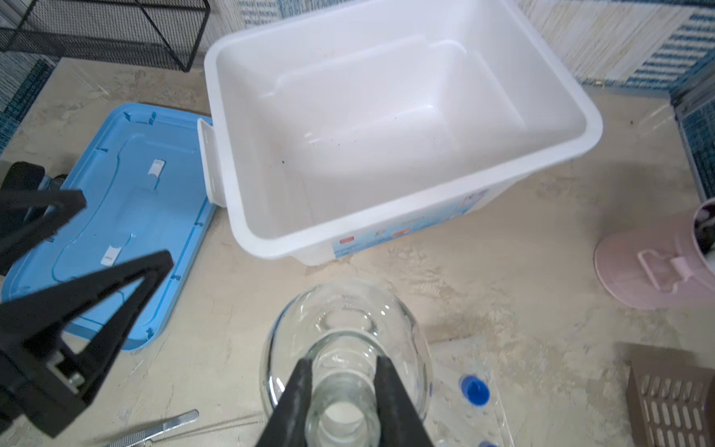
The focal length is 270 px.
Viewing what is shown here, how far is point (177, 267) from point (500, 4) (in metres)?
0.495

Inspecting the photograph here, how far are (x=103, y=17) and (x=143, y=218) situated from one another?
34.9 cm

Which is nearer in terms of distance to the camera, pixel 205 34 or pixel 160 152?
pixel 160 152

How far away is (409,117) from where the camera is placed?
45.3 cm

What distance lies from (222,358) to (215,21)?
519 millimetres

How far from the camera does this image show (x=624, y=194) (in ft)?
1.357

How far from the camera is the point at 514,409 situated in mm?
326

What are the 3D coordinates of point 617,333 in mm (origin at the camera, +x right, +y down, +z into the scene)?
(318, 127, 353)

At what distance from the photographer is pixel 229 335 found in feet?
1.144

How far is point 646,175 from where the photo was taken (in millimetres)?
423

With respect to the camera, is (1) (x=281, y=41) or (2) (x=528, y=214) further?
(2) (x=528, y=214)

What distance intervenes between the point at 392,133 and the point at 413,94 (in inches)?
2.41

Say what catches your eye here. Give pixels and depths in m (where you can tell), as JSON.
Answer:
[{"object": "white bin", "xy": [228, 151], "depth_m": 0.234}, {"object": "clear glass flask", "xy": [347, 319]}]

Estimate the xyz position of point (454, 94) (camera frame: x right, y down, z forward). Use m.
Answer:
(0.140, -0.176, 0.405)

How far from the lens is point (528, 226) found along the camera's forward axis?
1.304ft

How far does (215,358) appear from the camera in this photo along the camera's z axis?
13.39 inches

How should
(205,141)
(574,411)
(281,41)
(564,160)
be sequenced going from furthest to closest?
1. (574,411)
2. (281,41)
3. (205,141)
4. (564,160)

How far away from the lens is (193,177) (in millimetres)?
416
